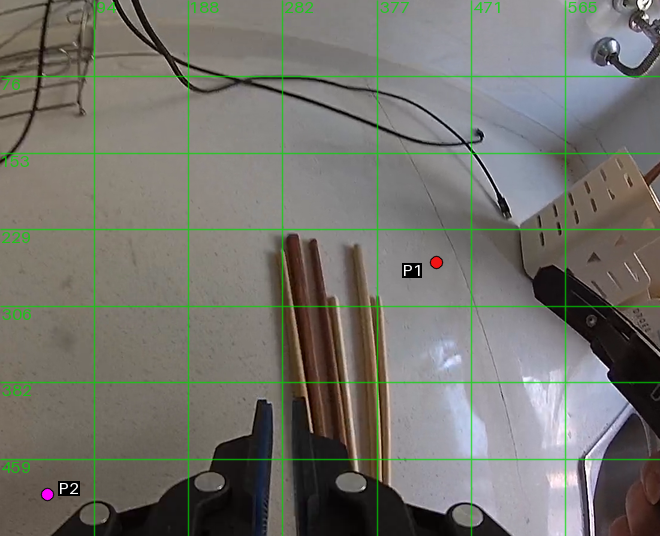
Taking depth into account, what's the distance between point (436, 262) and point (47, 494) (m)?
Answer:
0.308
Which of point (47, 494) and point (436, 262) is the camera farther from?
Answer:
point (436, 262)
